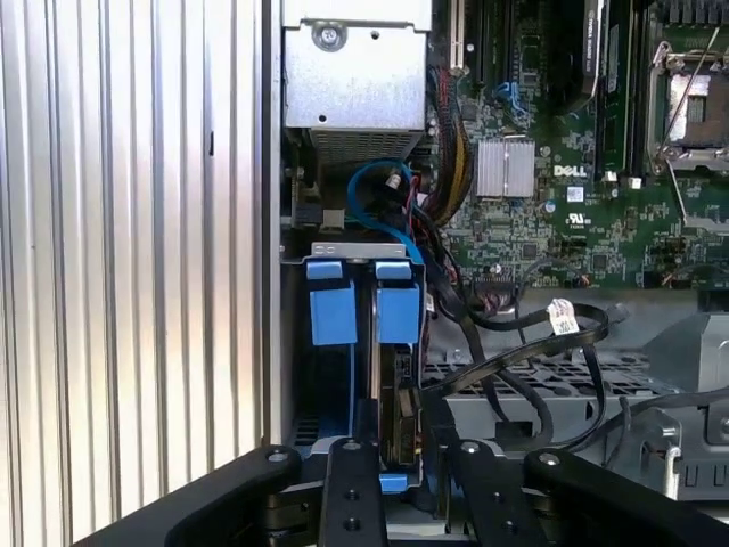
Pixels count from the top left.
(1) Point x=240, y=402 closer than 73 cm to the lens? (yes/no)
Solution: Yes.
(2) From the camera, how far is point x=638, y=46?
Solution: Around 33.7 cm.
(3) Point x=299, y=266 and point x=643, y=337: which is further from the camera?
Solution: Point x=643, y=337.
